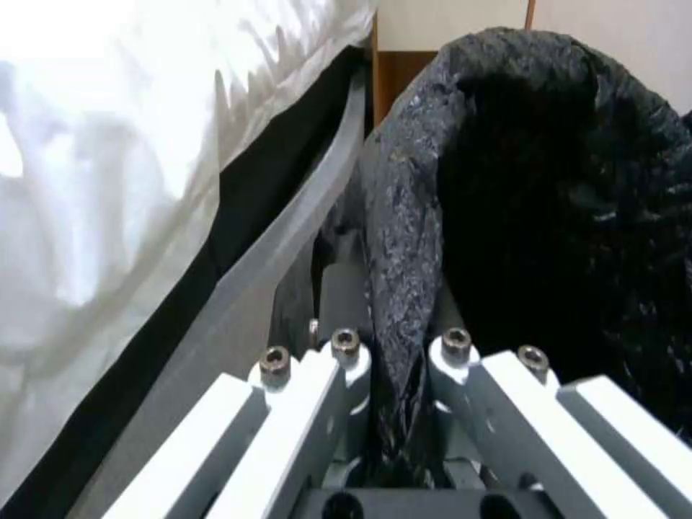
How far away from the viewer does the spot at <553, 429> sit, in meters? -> Approximately 0.066m.
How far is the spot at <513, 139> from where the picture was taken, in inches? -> Roughly 6.3in from the viewpoint.
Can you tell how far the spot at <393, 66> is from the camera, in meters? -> Roughly 1.063m from the viewpoint.
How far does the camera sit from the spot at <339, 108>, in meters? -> Its depth is about 0.940m.
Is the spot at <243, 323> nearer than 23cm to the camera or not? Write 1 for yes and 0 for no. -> 0
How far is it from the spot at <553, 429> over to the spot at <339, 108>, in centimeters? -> Estimated: 93.4cm.
